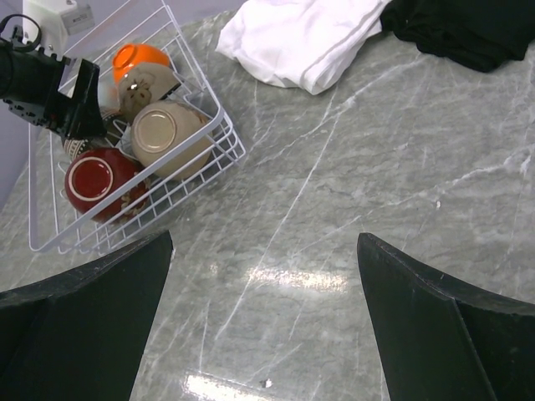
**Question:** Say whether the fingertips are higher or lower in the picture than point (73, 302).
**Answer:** higher

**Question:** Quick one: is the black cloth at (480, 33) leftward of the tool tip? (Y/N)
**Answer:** N

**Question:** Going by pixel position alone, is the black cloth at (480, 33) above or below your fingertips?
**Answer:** above

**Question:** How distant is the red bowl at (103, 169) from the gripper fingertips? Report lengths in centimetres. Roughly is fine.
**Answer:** 37

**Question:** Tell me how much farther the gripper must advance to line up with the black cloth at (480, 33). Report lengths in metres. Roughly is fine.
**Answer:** 0.31

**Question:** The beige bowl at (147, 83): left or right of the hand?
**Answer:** left

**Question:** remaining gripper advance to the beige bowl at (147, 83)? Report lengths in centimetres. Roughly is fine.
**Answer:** 35

